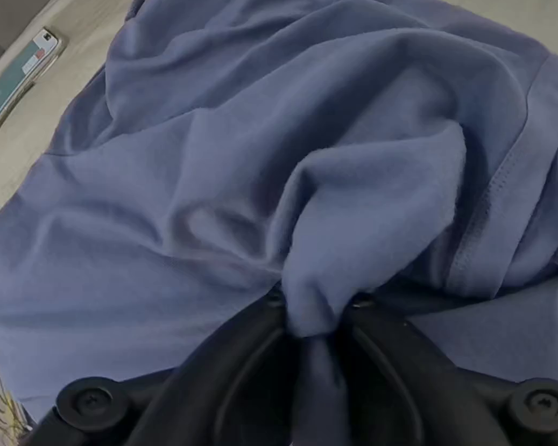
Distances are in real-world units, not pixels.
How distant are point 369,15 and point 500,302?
5.72 inches

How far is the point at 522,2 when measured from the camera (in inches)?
4.76

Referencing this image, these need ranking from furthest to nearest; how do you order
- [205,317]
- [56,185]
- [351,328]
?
[56,185], [205,317], [351,328]

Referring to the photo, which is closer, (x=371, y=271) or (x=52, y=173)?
(x=371, y=271)

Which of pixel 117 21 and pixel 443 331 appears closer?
pixel 443 331

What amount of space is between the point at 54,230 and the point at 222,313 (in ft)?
0.328

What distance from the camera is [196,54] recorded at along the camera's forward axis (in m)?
0.146

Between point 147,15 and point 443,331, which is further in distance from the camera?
point 147,15

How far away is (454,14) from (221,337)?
0.185 meters

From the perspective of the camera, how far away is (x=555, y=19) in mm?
113

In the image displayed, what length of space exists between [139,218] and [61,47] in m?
0.215

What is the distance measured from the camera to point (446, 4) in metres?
0.125

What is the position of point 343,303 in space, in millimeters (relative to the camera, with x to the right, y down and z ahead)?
(19, 25, 92)

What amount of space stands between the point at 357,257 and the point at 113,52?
0.581 ft

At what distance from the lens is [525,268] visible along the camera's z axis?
0.092 meters

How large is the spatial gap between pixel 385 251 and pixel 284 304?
0.034 metres

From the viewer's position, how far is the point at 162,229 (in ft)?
0.393

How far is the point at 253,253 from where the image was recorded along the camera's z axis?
112 mm

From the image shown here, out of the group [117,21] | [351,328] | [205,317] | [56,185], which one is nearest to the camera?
[351,328]

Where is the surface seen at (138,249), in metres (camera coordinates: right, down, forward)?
(-0.062, 0.014, 0.129)

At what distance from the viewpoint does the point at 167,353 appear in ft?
0.387

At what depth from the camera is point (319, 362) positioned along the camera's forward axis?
9.4 cm

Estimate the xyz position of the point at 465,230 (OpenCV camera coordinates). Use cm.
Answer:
(6.5, 0.6, 9.5)
